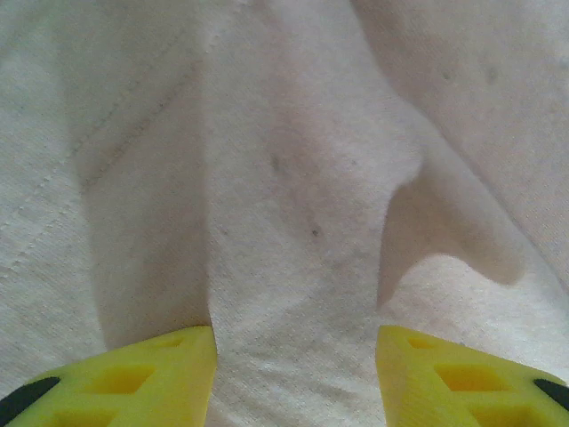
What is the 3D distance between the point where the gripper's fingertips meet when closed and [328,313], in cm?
1.3

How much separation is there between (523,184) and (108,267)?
0.381 feet

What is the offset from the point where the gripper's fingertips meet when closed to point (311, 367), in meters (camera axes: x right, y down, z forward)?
(0.005, 0.010, 0.008)

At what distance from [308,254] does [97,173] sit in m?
0.06

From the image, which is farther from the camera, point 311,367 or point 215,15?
point 311,367

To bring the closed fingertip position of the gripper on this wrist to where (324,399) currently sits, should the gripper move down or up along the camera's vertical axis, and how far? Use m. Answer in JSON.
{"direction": "down", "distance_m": 0.021}

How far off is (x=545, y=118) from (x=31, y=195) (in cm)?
13.6

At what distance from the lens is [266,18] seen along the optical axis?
0.08 m

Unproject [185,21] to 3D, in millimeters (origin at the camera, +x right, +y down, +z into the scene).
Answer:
(-23, -44, 78)

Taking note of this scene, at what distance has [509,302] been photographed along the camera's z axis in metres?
0.11

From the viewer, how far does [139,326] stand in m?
0.09

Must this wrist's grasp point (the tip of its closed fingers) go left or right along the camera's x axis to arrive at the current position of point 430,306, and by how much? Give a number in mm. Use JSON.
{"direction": "right", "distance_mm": 41}

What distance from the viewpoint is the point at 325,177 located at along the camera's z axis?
3.57 inches

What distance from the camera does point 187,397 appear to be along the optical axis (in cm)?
7.4

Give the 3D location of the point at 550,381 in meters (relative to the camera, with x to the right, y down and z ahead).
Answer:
(0.048, 0.030, 0.063)

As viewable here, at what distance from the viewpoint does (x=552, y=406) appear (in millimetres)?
56

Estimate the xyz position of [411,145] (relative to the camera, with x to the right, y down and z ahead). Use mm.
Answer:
(33, -18, 93)

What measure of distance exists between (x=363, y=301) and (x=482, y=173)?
0.05 metres

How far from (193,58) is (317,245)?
0.181 ft

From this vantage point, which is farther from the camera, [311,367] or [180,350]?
[311,367]

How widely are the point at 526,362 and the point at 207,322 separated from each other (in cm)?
10.4

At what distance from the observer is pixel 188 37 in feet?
0.26

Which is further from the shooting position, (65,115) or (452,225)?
(452,225)

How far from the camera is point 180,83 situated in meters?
0.08

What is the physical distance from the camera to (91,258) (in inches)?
3.34
